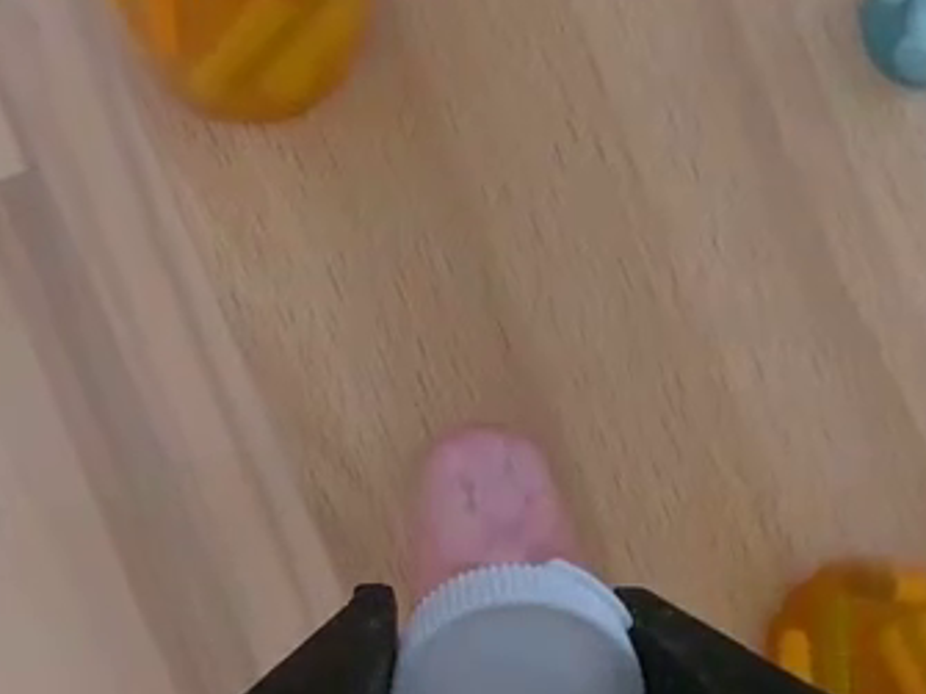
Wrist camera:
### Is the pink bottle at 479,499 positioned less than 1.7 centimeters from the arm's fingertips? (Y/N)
N

